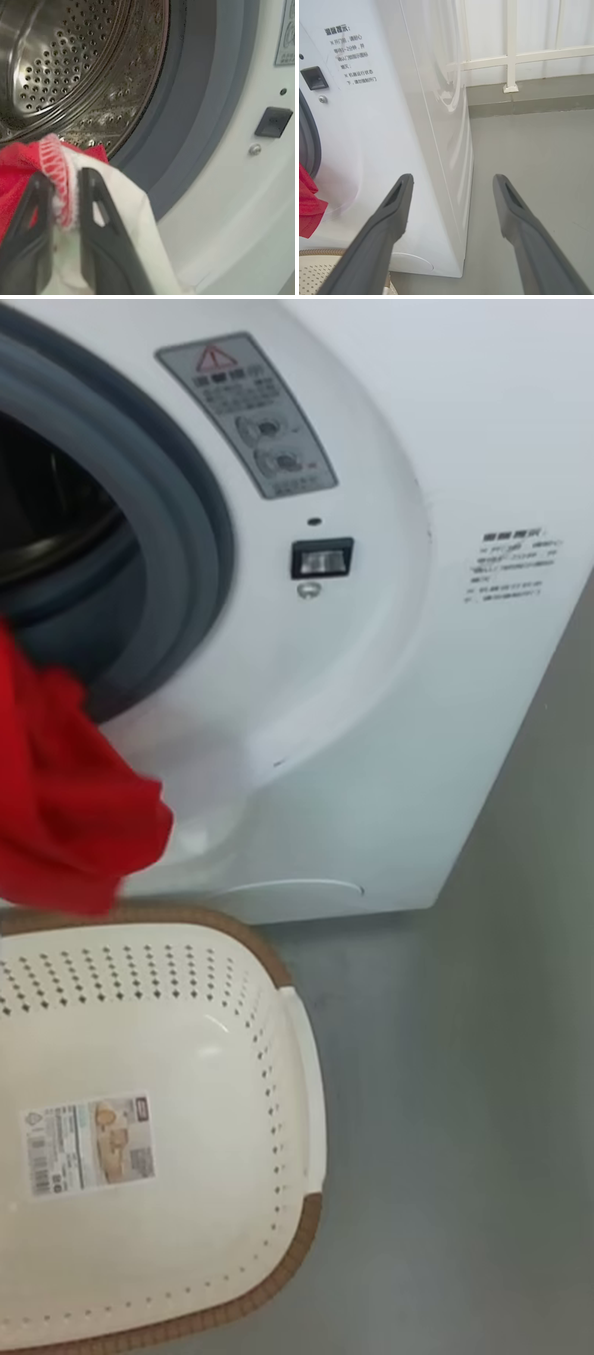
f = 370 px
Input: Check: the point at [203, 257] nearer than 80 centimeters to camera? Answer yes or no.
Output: Yes.
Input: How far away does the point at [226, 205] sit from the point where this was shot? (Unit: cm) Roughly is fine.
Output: 31 centimeters.
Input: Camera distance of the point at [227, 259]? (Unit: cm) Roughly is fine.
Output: 33 centimeters.
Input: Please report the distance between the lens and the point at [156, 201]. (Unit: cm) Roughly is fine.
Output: 28 centimeters.
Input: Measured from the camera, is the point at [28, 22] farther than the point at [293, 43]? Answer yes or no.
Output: Yes.
